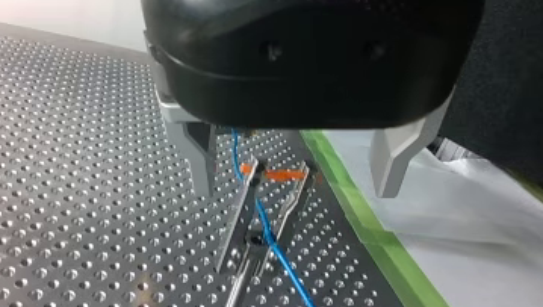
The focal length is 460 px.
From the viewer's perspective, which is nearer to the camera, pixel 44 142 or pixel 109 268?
pixel 109 268

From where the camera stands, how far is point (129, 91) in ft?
2.070

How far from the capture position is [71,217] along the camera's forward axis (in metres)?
0.376

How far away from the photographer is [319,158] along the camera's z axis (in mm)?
624

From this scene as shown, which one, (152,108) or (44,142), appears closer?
(44,142)

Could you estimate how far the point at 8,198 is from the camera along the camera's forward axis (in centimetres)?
37.2

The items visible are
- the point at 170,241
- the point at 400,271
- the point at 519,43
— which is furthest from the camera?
the point at 519,43

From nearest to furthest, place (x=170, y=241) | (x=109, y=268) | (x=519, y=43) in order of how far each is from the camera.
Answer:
(x=109, y=268), (x=170, y=241), (x=519, y=43)

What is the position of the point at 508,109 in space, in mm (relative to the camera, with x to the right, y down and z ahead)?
(396, -73, 781)

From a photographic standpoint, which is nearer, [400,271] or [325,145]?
[400,271]

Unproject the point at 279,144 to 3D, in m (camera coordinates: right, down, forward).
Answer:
(0.010, -0.012, 0.624)

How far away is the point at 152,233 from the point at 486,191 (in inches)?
22.26

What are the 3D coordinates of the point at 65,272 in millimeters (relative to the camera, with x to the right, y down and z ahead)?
(-148, 86, 326)

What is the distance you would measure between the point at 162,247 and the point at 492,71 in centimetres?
64.9

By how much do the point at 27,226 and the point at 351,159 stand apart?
43.5 centimetres

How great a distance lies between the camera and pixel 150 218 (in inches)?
15.90

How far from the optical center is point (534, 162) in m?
0.785

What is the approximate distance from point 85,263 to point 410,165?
1.784ft

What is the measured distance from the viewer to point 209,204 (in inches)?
17.85

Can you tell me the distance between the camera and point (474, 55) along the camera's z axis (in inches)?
31.40

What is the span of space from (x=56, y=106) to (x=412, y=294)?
0.435 meters

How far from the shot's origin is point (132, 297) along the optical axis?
32.5 cm

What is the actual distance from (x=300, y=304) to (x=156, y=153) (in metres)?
0.240
